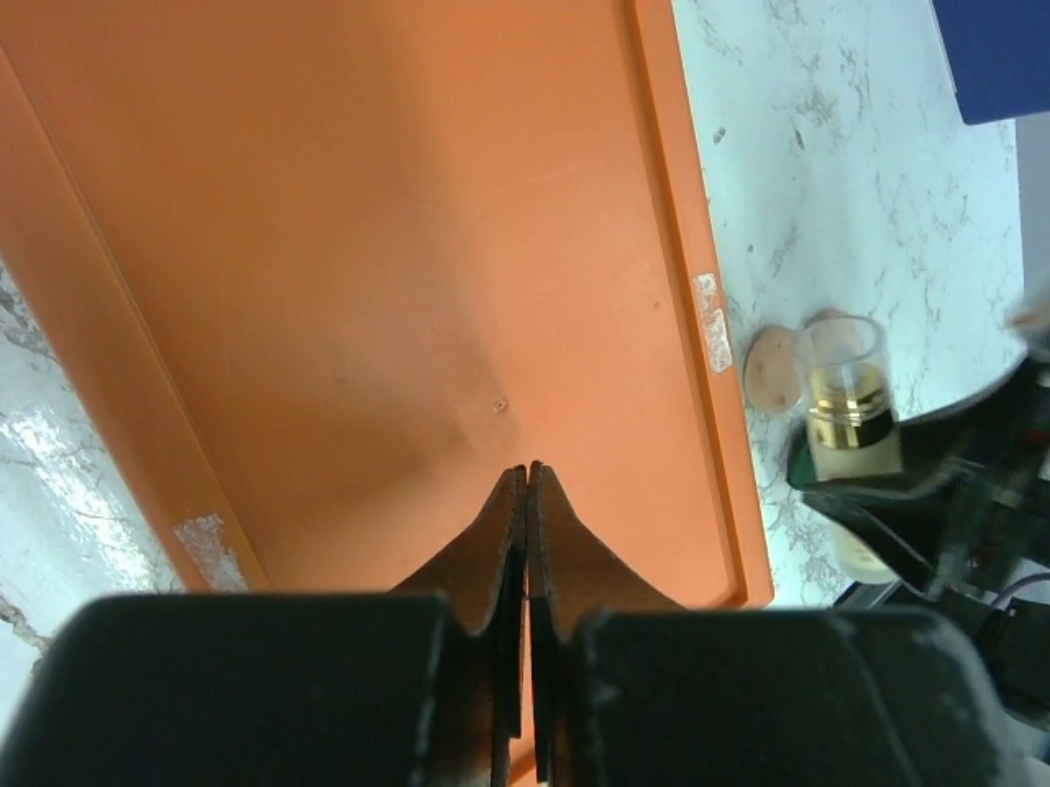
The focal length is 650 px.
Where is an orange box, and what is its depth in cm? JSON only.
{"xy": [412, 246], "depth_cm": 14.8}
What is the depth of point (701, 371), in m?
0.198
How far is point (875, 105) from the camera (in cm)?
45.0
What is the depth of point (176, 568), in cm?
13.0
